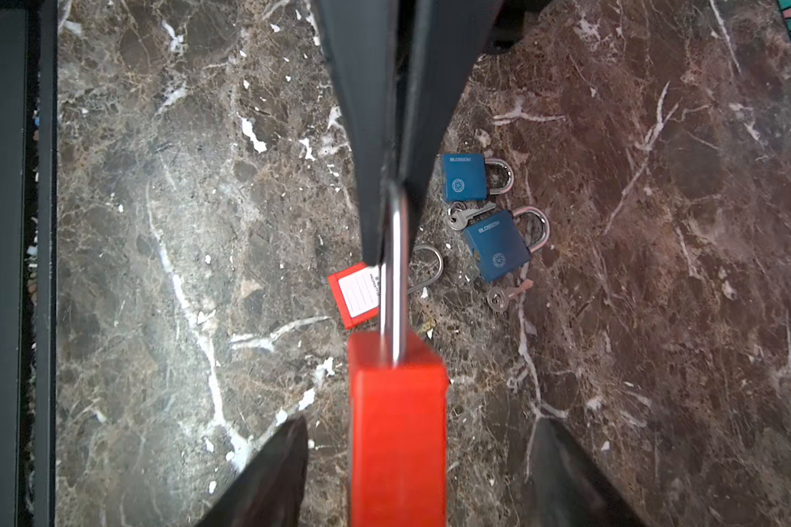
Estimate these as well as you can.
Of the red padlock and the silver key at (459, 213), the object located farther from the end-effector's fingertips is the silver key.
Horizontal direction the white label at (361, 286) must be moved in the image to align with the gripper: right.
the white label is the destination; in depth from the camera, the red padlock goes farther
